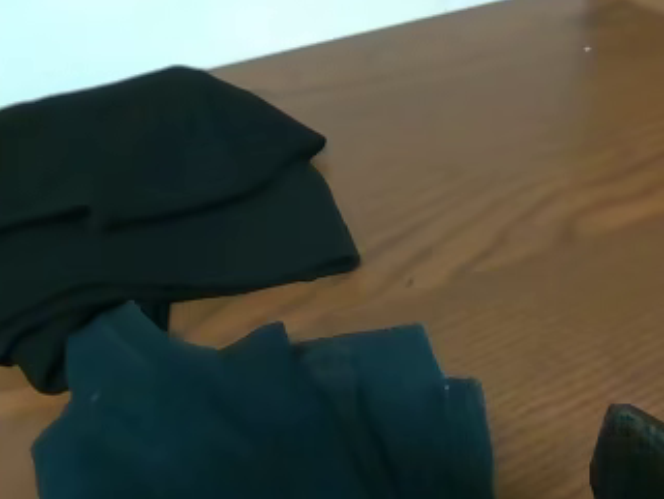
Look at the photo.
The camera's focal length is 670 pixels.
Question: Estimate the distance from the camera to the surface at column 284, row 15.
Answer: ~0.575 metres.

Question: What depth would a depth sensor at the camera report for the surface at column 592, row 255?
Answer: ~0.355 metres.

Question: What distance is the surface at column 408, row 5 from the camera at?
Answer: ~0.621 metres.

